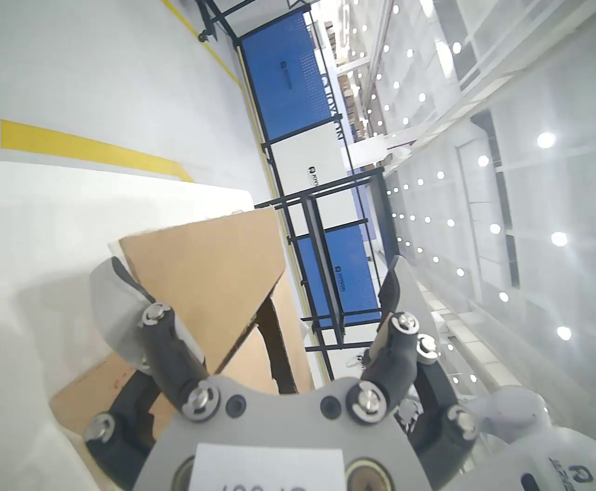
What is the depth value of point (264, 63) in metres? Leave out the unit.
2.90

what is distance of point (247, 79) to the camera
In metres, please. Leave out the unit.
3.02

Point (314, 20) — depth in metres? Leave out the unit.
2.75

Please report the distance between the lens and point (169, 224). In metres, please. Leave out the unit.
0.37

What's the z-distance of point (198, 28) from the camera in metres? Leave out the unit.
2.06

